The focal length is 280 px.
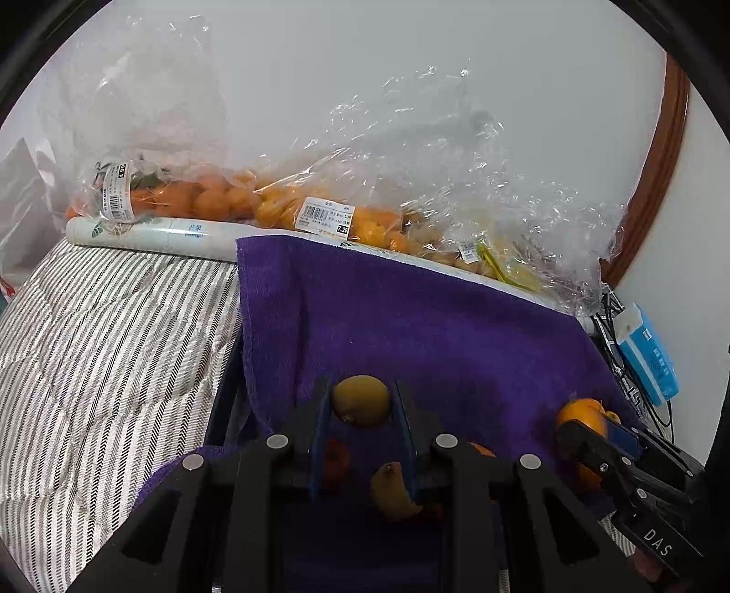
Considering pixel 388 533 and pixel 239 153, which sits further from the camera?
pixel 239 153

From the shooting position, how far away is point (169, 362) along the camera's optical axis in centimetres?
13.9

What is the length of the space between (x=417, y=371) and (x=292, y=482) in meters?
0.13

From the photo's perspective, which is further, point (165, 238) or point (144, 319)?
point (165, 238)

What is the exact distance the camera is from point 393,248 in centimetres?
27.6

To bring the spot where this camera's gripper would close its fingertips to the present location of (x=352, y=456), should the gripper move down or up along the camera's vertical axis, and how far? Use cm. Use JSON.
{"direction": "down", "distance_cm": 3.5}

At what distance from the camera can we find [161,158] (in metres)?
0.19

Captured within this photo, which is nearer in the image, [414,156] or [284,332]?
[284,332]

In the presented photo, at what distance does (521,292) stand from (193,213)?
13.67 inches

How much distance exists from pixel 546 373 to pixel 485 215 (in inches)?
7.44

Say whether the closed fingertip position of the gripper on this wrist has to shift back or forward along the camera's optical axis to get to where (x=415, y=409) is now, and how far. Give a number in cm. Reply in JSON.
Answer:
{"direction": "back", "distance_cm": 3.6}

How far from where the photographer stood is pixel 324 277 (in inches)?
7.88

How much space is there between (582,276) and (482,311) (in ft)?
0.53

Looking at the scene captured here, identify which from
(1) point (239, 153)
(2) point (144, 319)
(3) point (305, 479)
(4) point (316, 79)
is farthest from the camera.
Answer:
(1) point (239, 153)

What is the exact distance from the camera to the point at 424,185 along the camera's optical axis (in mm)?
293

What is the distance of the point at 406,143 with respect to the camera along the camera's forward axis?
27.2 cm

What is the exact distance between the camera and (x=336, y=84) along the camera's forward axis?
0.23 metres

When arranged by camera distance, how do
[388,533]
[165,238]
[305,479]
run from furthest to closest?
[165,238]
[388,533]
[305,479]

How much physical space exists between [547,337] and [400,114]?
29.0cm

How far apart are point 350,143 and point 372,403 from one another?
276 millimetres

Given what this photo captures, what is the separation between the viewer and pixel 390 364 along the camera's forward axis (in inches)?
7.15

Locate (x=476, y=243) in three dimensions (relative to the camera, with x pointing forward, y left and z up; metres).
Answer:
(0.280, -0.125, 0.080)

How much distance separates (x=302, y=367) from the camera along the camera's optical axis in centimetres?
15.8

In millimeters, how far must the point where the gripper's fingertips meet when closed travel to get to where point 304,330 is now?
64

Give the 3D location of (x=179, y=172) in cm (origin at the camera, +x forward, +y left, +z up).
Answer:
(22.4, 19.5, 15.5)

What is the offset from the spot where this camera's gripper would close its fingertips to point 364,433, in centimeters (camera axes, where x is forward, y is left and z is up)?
(1.0, -0.2, -2.7)

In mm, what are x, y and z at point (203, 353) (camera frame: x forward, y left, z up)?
(152, 96, -22)
